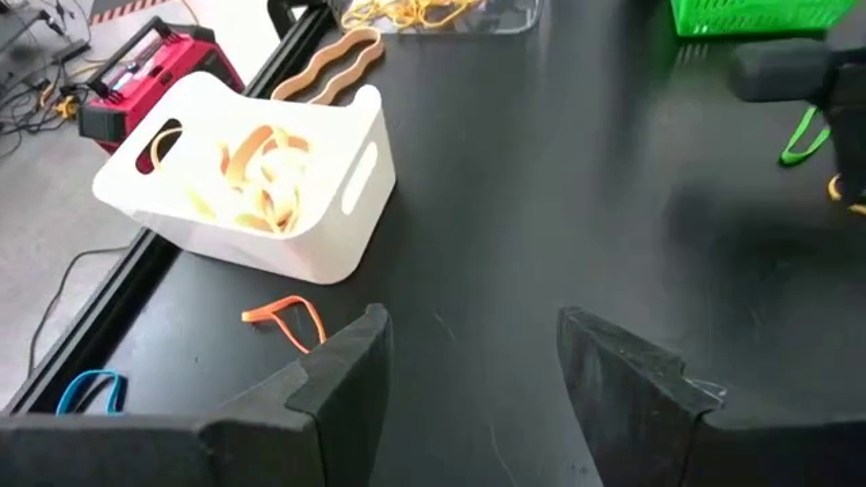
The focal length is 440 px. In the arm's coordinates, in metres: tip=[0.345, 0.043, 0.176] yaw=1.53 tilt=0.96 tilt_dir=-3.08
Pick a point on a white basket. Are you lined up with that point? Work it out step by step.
White basket: pixel (314, 254)
Where the gripper would land if it went straight down: (502, 450)
Error right in the picture ≈ -0.113 m
Error up in the picture ≈ 0.114 m
Picture right, in the arm's axes = (cos(yaw), sin(yaw)) = (cos(1.53), sin(1.53)) = (0.041, 0.999)
Picture up, in the arm's axes = (-sin(yaw), cos(yaw)) = (-0.999, 0.041)
Move = error right × picture right + error up × picture up = -0.113 × (0.041, 0.999) + 0.114 × (-0.999, 0.041) = (-0.119, -0.108) m
Goal = tip + move = (0.345, 0.043) + (-0.119, -0.108) = (0.226, -0.065) m
Length of the move = √((-0.119)² + (-0.108)²) = 0.161 m
Lined up (within 0.02 m)? 0.161 ≥ 0.02, so no
